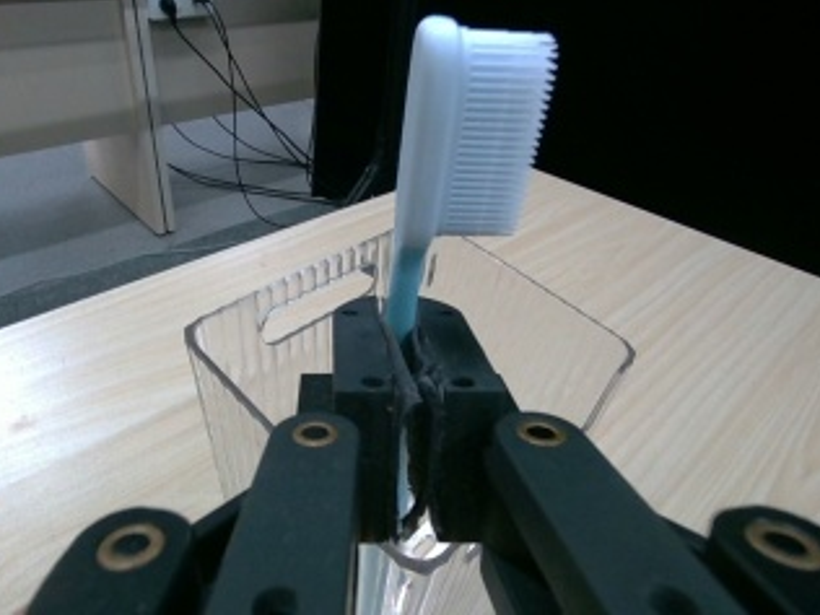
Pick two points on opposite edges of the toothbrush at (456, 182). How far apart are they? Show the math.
Actual span ≈ 1.9 cm
Opposite edges: (398, 173), (521, 193)
Span in the image = √((521 − 398)² + (193 − 173)²) = 125 px
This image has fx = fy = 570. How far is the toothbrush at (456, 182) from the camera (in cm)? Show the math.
Distance = focal length × actual span / span in the image = 570 × 1.9 / 125 = 8.7 cm
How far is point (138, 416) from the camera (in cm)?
27.2
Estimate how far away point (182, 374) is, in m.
0.298
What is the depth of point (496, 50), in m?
0.078
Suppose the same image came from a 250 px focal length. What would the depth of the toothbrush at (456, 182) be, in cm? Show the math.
Distance = focal length × actual span / span in the image = 250 × 1.9 / 125 = 3.8 cm
